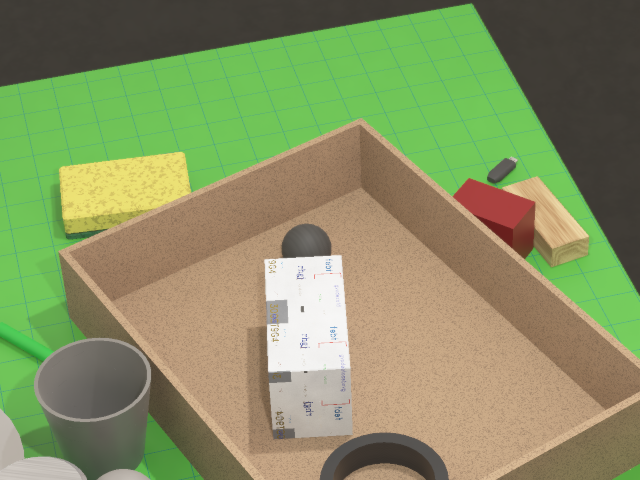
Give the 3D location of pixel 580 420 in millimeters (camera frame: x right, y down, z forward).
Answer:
(203, 141, 1437)

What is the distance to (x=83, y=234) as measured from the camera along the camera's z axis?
1622mm

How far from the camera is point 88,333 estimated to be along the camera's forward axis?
1520mm

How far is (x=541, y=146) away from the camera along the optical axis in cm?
169.9

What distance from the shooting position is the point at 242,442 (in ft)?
4.70

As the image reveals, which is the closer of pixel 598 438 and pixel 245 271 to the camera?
pixel 598 438

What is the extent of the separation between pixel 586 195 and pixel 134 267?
5.200 feet

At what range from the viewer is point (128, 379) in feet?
4.66

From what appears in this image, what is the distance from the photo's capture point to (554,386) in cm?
146.5

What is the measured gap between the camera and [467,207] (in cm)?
155.6

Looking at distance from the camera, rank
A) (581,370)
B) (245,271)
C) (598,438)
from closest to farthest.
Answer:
(598,438)
(581,370)
(245,271)

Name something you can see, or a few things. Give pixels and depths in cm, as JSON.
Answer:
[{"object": "plug", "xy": [502, 170], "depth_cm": 166.2}, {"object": "block", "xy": [552, 224], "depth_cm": 158.1}]

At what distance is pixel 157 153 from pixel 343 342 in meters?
0.39

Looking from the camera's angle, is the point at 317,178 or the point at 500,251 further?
the point at 317,178

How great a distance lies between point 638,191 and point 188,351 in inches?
64.80

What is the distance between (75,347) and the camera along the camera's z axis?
4.623ft

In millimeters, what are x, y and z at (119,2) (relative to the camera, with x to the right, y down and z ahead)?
(-380, -450, 3492)

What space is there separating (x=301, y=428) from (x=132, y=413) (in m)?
0.14
